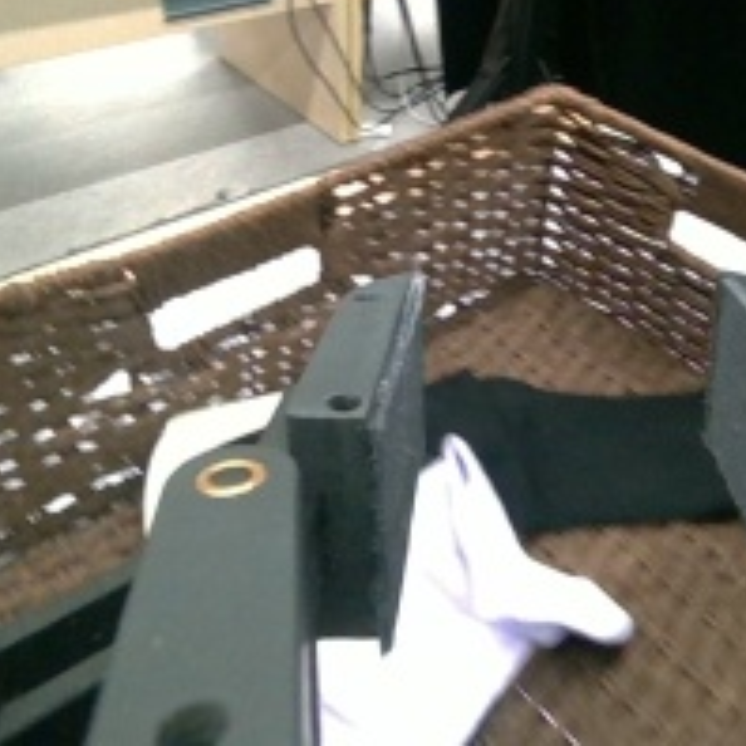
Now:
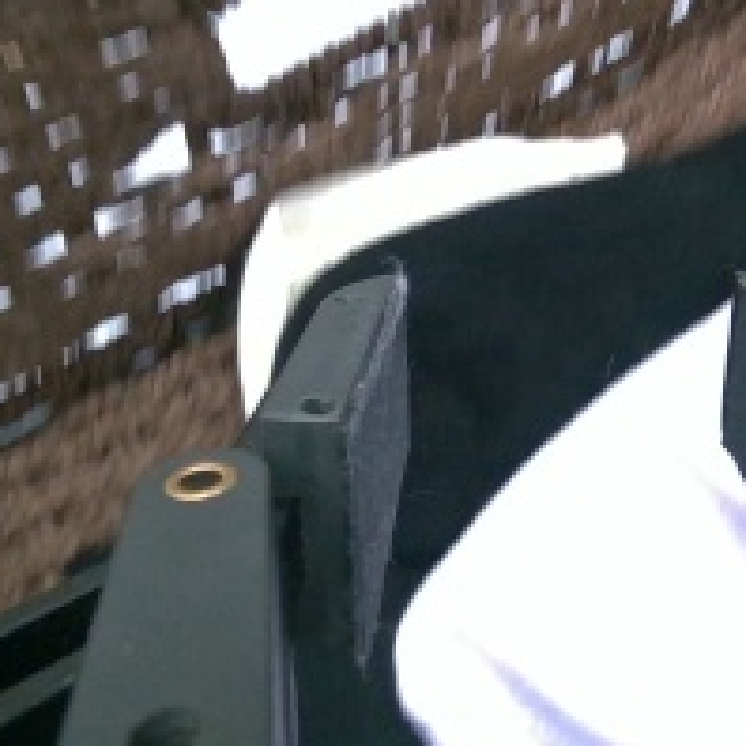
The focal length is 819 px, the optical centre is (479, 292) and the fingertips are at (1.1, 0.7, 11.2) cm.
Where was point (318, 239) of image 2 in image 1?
[199, 438]
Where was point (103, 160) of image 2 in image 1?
[81, 385]
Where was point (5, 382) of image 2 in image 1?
out of view
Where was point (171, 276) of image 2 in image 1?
[104, 469]
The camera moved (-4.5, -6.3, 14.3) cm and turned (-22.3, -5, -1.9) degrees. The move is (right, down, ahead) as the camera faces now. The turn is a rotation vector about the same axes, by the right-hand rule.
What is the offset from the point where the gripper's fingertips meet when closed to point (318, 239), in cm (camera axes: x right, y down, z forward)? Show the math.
Same point in image 1: (199, 438)
Lens distortion: small
With the camera's turn undone = (199, 438) rotated by (22.3, 5, 1.9) degrees = (276, 107)
Disparity in y = 107 - 239 = -132 px
Pixels from centre = 107 - 292 = -185 px
Depth = (focal length * move down - pixels from centre * move ahead) / disparity = (819 * (-6.3) - (-185) * 14.3) / (-132) = (-5159.7 - (-2645.5)) / (-132) = -2514.2 / (-132) = 19.0 cm
Right of the camera = (x - centre x) * depth / focal length = (318 - 479) * 19.0 / 819 = -3.7 cm
Down from the camera = (y - centre y) * depth / focal length = (239 - 292) * 19.0 / 819 = -1.2 cm
Offset = (right, down, depth) - fingertips = (-3.7, -1.2, 19.0) - (1.1, 0.7, 11.2) = (-4.8, -1.9, 7.8) cm
Would the fingertips close on that exact spot? no
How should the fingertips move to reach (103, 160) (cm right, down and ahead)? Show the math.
Same point in image 1: (81, 385)
Lens distortion: small
With the camera's turn undone = (81, 385) rotated by (22.3, 5, 1.9) degrees = (157, 50)
Disparity in y = 50 - 160 = -110 px
Pixels from centre = 50 - 292 = -242 px
Depth = (focal length * move down - pixels from centre * move ahead) / disparity = (819 * (-6.3) - (-242) * 14.3) / (-110) = (-5159.7 - (-3460.6)) / (-110) = -1699.1 / (-110) = 15.4 cm
Right of the camera = (x - centre x) * depth / focal length = (103 - 479) * 15.4 / 819 = -7.1 cm
Down from the camera = (y - centre y) * depth / focal length = (160 - 292) * 15.4 / 819 = -2.5 cm
Offset = (right, down, depth) - fingertips = (-7.1, -2.5, 15.4) - (1.1, 0.7, 11.2) = (-8.2, -3.2, 4.2) cm
Would the fingertips close on that exact spot? no
